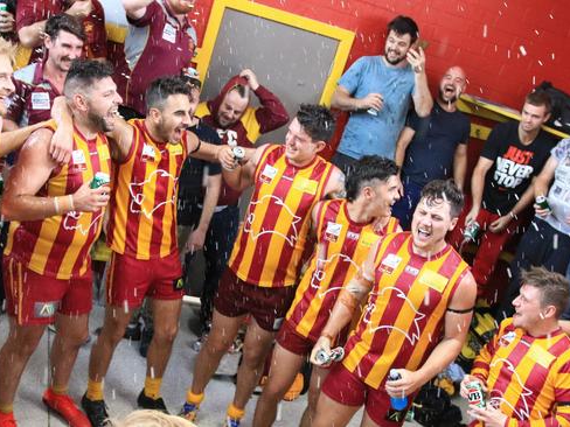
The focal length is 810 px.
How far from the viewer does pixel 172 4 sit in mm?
5585

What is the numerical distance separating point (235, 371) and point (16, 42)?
2.76m

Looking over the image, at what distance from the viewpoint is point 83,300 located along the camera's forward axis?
4.46m

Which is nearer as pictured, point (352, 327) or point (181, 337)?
point (352, 327)

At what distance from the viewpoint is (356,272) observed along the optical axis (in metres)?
4.55

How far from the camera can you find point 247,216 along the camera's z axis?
502cm

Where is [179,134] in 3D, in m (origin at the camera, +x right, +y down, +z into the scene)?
(-0.61, -0.45, 4.66)

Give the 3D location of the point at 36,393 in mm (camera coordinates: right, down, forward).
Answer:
(-1507, 1096, 4905)

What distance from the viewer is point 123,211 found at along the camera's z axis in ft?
15.2

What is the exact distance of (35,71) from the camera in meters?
4.83

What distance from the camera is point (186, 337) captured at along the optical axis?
6.10 m

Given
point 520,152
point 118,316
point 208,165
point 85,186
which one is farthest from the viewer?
point 520,152

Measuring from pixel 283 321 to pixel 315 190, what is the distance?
2.67 feet

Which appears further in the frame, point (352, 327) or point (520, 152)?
point (520, 152)

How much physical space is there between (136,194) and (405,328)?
5.54 ft

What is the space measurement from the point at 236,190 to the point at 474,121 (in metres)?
3.20

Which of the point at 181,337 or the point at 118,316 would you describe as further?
the point at 181,337

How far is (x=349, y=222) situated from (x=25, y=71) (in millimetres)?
2148

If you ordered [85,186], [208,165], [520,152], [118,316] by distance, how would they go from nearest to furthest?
[85,186] < [118,316] < [208,165] < [520,152]

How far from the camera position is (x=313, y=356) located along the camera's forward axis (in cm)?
427

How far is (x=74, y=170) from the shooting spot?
4.15m

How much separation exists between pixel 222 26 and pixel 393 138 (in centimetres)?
177

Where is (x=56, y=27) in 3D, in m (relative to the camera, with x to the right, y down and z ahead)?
(-1.32, -1.08, 4.67)
